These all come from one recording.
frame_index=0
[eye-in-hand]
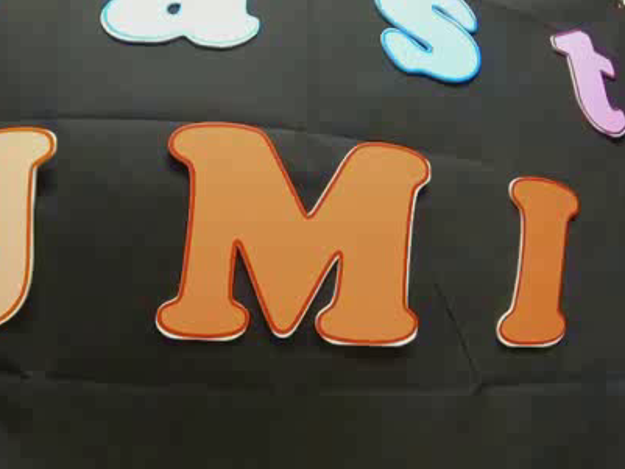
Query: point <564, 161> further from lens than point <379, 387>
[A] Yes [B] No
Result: A
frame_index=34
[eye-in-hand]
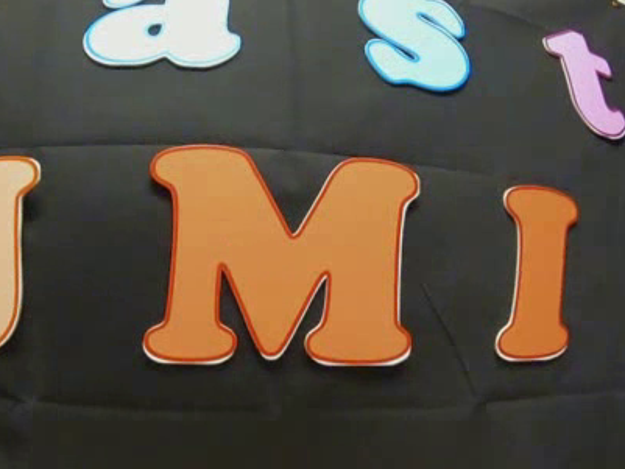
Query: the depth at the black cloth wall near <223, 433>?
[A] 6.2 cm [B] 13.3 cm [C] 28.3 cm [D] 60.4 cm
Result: D
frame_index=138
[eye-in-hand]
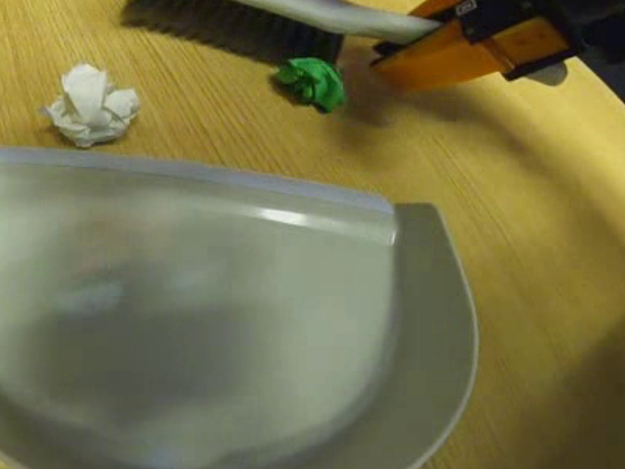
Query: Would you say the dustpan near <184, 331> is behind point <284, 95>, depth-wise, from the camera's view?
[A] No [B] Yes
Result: A
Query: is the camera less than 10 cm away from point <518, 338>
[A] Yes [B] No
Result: B
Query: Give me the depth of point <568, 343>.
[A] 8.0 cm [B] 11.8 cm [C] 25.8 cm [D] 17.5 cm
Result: C
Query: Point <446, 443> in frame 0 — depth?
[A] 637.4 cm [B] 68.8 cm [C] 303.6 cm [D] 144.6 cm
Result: B
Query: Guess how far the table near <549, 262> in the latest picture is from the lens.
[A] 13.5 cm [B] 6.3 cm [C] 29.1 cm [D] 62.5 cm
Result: C
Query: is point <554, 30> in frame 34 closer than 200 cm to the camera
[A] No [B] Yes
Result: B
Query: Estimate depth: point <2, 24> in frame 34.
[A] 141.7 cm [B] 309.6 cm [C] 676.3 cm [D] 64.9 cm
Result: D
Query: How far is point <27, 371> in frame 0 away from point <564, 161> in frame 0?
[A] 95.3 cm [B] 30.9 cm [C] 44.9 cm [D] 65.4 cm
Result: A
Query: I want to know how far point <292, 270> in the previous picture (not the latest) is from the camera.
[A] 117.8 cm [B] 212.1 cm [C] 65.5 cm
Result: C
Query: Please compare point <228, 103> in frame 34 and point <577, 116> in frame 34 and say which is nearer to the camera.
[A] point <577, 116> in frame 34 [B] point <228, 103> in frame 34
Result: B
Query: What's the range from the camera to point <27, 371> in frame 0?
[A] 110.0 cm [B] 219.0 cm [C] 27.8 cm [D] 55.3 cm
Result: D
